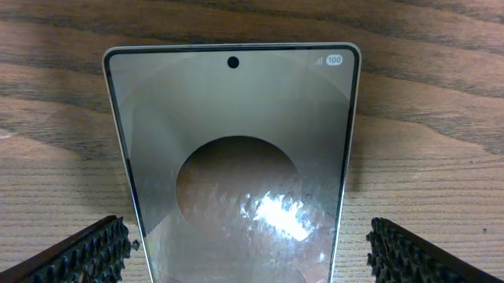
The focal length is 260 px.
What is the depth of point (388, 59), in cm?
8.6
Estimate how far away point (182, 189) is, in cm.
9.5
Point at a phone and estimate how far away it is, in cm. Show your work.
Location: (235, 111)
Edges: (125, 165), (348, 162)
Apparent size = √((348 − 125)² + (165 − 162)²) = 223 px
Physical size ≈ 8.2 cm
Distance from the camera = focal length × physical size ÷ apparent size = 260 × 8.2 ÷ 223 = 9.6 cm
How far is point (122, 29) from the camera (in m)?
0.076
